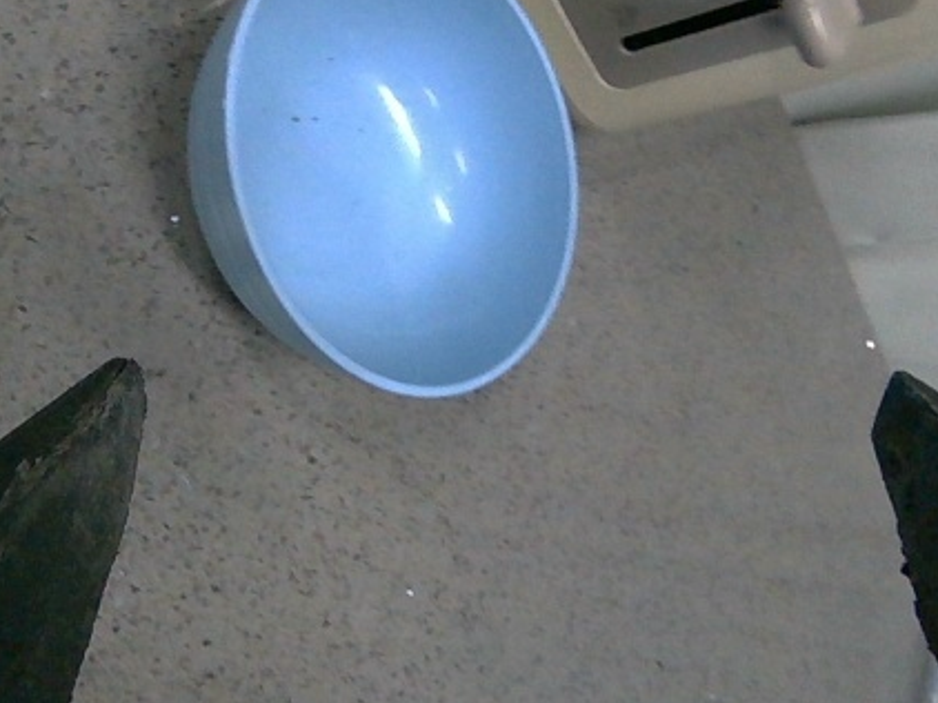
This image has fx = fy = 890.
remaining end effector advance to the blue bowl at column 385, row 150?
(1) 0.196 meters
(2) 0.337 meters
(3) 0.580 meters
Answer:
1
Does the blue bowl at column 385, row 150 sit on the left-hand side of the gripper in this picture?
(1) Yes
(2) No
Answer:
1
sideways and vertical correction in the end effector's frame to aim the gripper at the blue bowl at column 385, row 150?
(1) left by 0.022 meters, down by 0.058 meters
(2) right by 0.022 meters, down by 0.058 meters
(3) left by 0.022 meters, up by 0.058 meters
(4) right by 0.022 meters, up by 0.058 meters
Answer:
1
